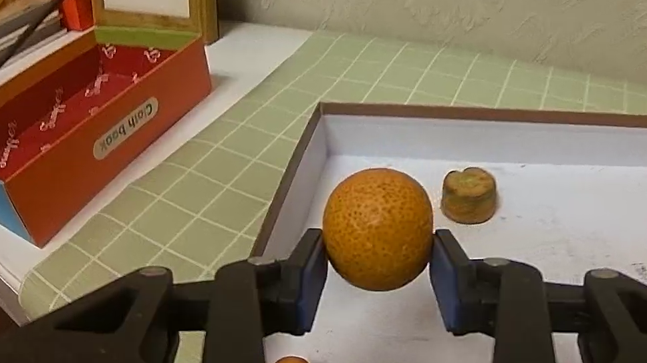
1. Imagine the robot picked up the green grid cloth seen at (193, 216) and placed it at the orange fruit seen at (379, 213). Would it have moved the object closer to the camera or farther from the camera?
closer
2. Which way must the green grid cloth seen at (193, 216) move to reach the orange fruit seen at (379, 213), left or right?
right
3. In the robot's view, is the orange fruit seen at (379, 213) wider than 0.08 m?
no
